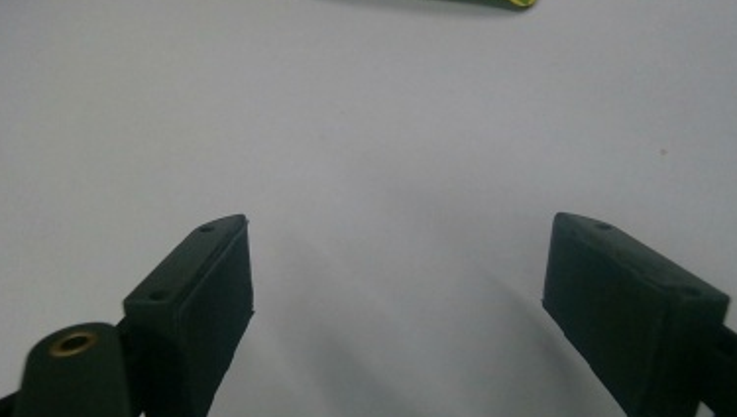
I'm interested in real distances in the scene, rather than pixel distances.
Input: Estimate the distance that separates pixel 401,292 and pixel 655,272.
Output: 6.6 cm
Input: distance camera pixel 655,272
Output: 6.7 cm
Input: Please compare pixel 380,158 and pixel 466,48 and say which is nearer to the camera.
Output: Pixel 380,158
